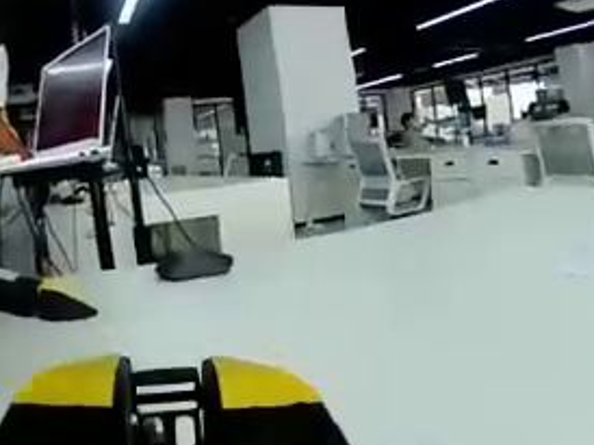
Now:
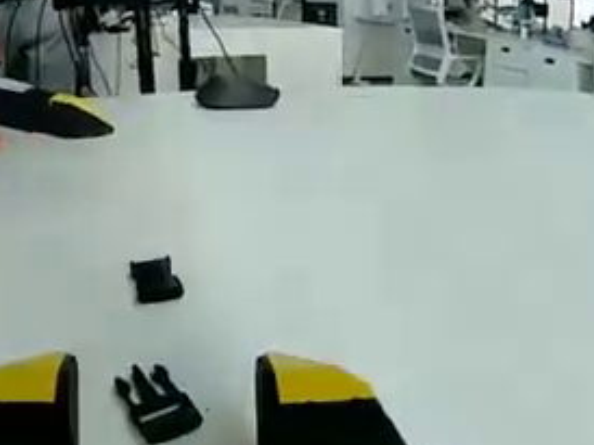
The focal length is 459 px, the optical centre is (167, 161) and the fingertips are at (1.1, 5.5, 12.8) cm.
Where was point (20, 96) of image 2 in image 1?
[10, 284]
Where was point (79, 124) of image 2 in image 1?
[65, 309]
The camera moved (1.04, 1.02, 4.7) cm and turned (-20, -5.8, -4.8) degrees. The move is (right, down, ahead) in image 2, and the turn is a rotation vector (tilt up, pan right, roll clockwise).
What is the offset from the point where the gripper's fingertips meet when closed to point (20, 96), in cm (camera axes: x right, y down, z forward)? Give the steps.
Match in image 1: (10, 284)
Lens distortion: too large to triangulate
Estimated depth ≈ 30.5 cm
Right of the camera ≈ -10.2 cm
Down from the camera ≈ -4.5 cm
Offset = (right, down, depth) − fingertips = (-10.2, -4.5, 30.5) − (1.1, 5.5, 12.8) = (-11.3, -10.0, 17.7) cm
If I closed now, would that point be between the fingertips? no
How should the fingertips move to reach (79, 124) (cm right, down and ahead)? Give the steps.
Match in image 1: (65, 309)
Lens distortion: too large to triangulate
Estimated depth ≈ 30.9 cm
Right of the camera = (x − centre x) × depth ÷ focal length = (79 − 167) × 30.9 ÷ 459 = -5.9 cm
Down from the camera = (y − centre y) × depth ÷ focal length = (124 − 161) × 30.9 ÷ 459 = -2.5 cm
Offset = (right, down, depth) − fingertips = (-5.9, -2.5, 30.9) − (1.1, 5.5, 12.8) = (-7.0, -8.0, 18.1) cm
If I closed now, would that point be between the fingertips? no
